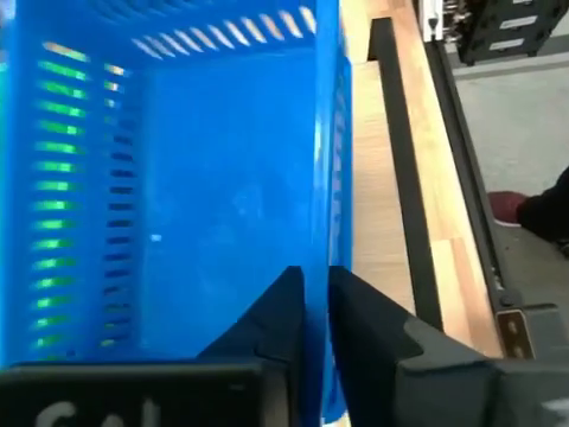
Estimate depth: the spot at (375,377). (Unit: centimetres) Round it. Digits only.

6

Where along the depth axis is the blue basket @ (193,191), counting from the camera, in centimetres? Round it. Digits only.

19

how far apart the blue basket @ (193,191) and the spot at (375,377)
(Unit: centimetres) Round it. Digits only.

15

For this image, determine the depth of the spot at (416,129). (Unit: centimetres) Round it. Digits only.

39

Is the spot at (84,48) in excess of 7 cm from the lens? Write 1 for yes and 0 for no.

1

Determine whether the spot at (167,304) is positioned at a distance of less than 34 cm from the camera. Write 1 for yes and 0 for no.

1

